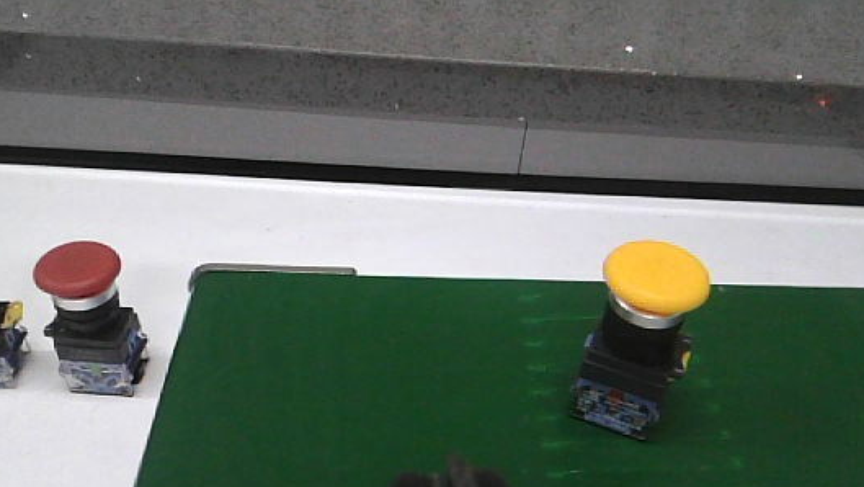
Prompt: Hey, how wide's the yellow button at (655, 277)? Round it. Reply in plain English.
Response: Around 4 cm across.

Prompt: ok so the yellow button at (655, 277) and the red button at (74, 270), which one is further away from the camera in this shot
Reply in plain English.
Response: The red button is further.

Prompt: What's the distance from my viewpoint to the green conveyor belt? Round it. Reply in plain English.
Response: I'd estimate 34 cm.

